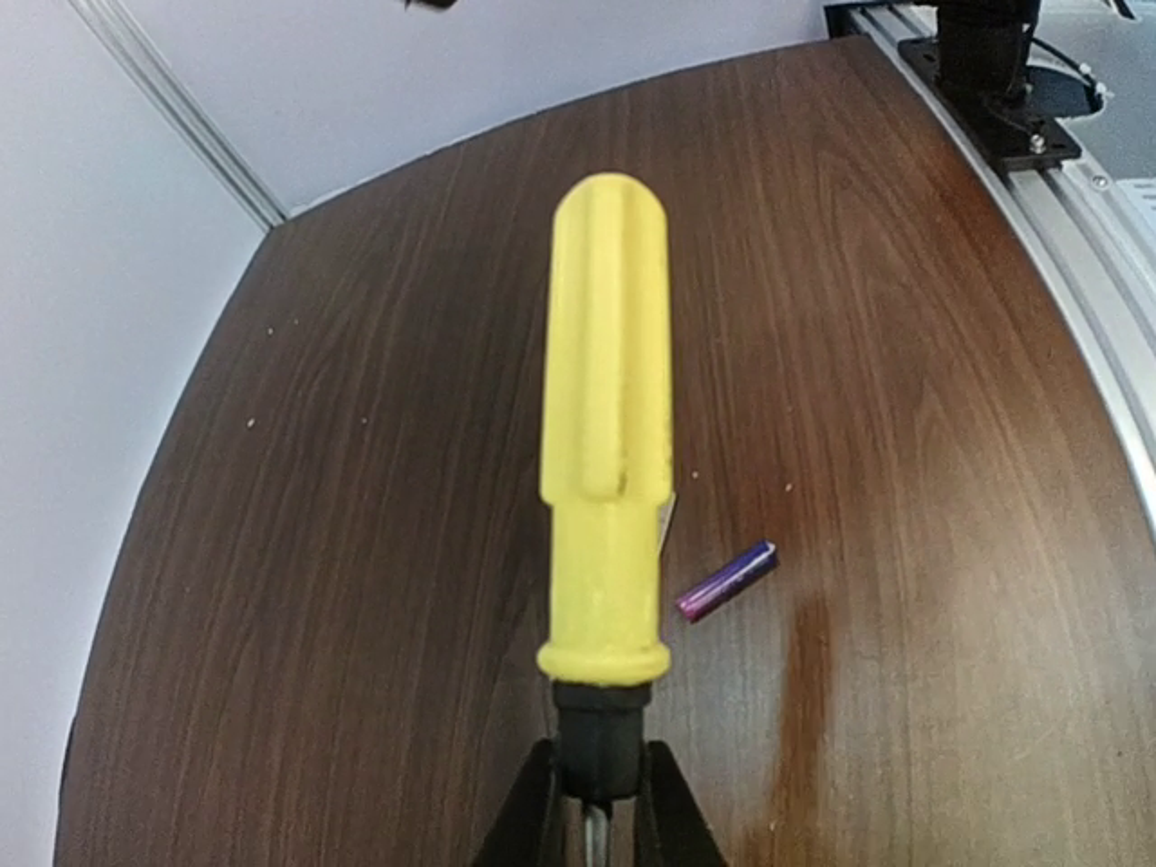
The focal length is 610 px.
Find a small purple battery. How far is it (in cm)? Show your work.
Position in the image: (752, 564)
Endpoints: (681, 613), (776, 549)
Apparent size = sqrt((776 - 681)**2 + (613 - 549)**2) = 115 px
Actual size ~ 4.4 cm
Distance from the camera = focal length * actual size / apparent size = 610 * 4.4 / 115 = 23.3 cm
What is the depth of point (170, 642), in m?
0.343
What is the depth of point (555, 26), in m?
0.484
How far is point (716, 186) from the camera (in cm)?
37.0
